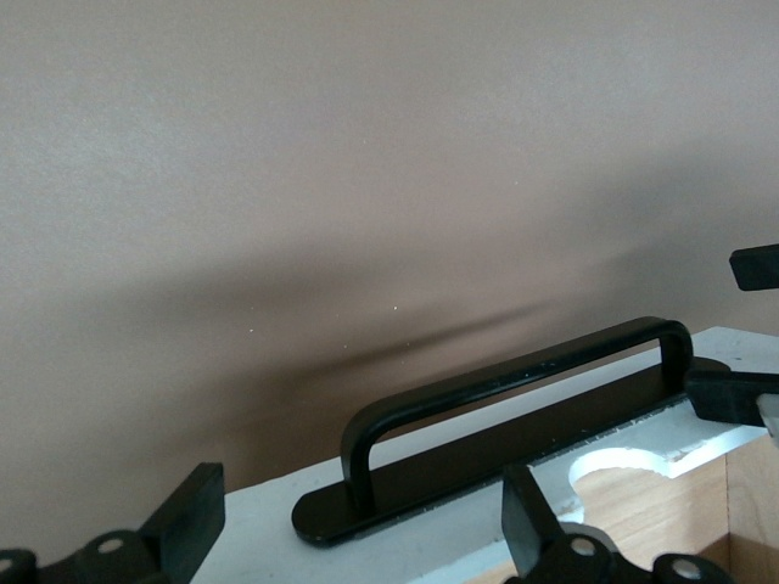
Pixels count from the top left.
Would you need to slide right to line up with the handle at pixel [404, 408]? Yes
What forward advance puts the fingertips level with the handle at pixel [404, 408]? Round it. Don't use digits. One inch
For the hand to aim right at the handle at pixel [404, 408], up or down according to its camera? Up
